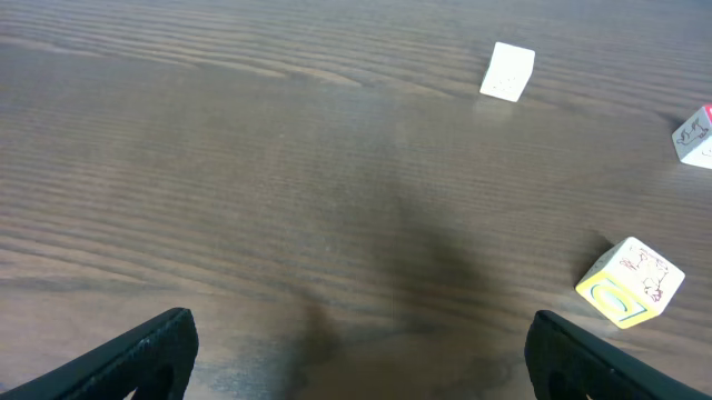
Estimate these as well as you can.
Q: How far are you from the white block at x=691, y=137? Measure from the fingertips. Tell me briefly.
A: The distance from the fingertips to the white block at x=691, y=137 is 0.297 metres.
